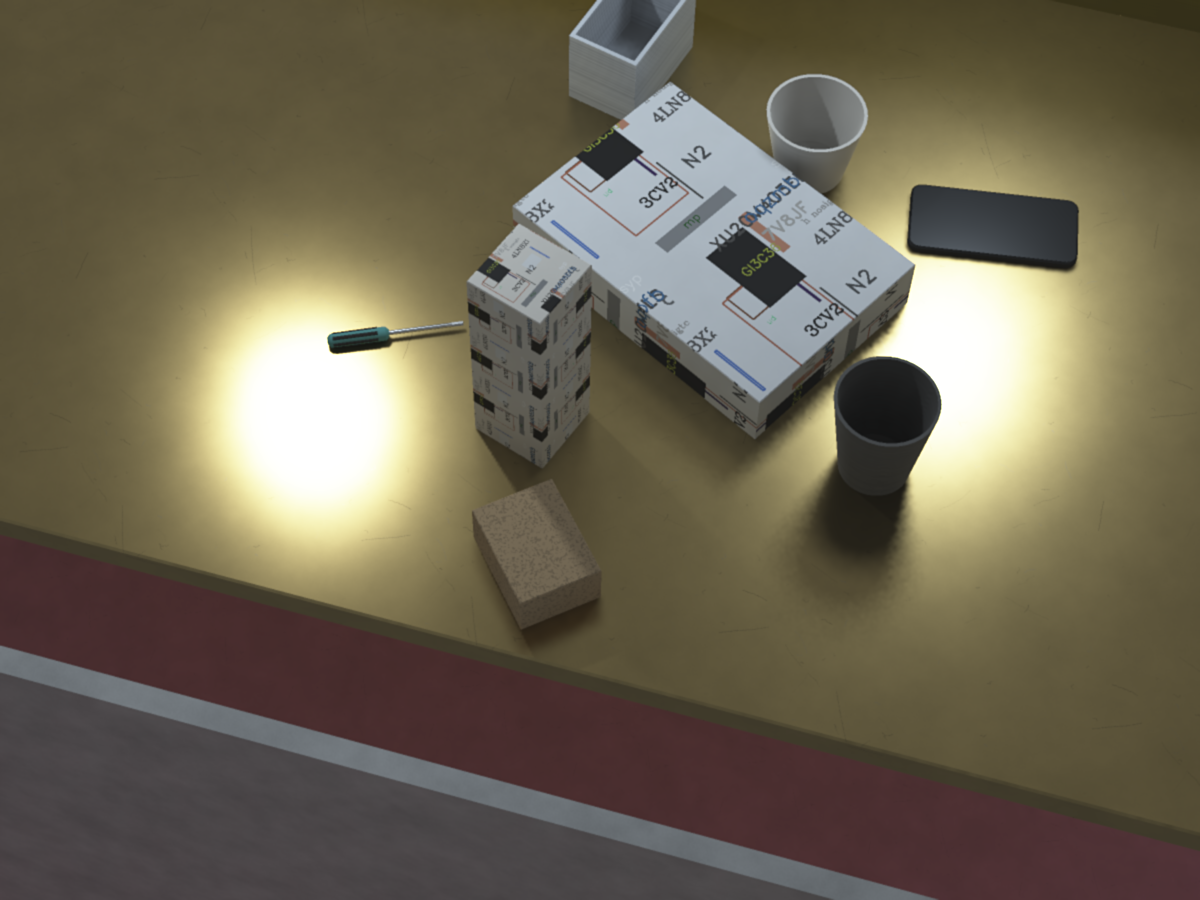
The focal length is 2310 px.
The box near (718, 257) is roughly 0.7 feet across.
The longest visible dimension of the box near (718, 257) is 1.0 feet.
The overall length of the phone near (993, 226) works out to 0.5 feet.
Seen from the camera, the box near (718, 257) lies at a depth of 6.5 feet.
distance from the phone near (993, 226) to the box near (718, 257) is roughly 0.9 feet
